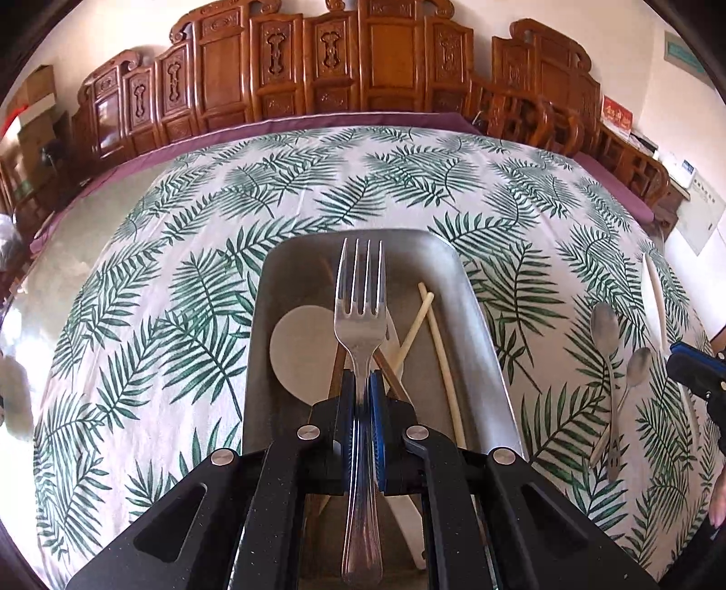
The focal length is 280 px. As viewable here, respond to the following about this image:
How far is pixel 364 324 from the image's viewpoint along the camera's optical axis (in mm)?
139

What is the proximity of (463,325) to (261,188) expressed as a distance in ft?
0.96

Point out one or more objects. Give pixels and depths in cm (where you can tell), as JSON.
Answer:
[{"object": "metal fork", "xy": [360, 331], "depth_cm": 13.8}, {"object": "grey utensil box", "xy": [471, 317], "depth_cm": 14.9}, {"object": "leaf-print cloth", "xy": [181, 290], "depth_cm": 21.4}, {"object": "white spoon", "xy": [295, 351], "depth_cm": 15.3}, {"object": "white utensil", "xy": [653, 290]}]

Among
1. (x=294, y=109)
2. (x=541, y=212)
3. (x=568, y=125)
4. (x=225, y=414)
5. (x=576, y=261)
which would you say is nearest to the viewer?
(x=225, y=414)

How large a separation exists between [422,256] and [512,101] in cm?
84.4

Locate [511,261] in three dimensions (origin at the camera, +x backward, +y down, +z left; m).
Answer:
(-0.237, -0.046, -0.142)

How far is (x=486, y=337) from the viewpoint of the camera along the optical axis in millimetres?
132

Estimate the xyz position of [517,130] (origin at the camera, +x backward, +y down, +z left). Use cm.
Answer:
(-61.0, -53.4, -46.4)

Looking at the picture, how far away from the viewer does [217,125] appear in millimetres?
873

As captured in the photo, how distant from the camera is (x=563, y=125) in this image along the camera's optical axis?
52.7 cm

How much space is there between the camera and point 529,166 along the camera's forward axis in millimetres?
401

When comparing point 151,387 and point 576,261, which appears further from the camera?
point 576,261

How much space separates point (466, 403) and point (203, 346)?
0.614ft

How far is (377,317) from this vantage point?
0.14 meters

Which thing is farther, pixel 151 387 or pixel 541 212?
pixel 541 212

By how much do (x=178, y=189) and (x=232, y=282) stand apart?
265 millimetres

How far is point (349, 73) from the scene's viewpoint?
79.6 centimetres

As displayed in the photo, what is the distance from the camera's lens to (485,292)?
217 mm
